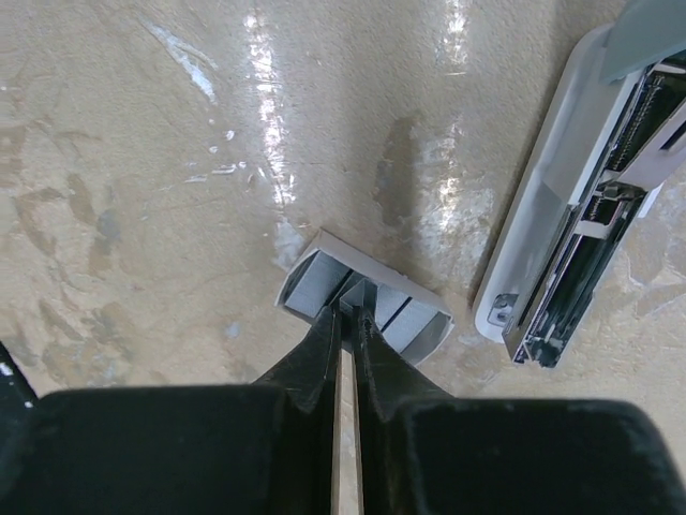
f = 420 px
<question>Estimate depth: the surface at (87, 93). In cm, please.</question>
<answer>Roughly 13.0 cm.</answer>
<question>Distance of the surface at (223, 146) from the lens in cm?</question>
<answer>About 13.6 cm from the camera.</answer>
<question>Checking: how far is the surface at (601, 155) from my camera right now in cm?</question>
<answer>About 10.2 cm from the camera.</answer>
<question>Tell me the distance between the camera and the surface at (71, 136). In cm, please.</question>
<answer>It's about 13.7 cm away.</answer>
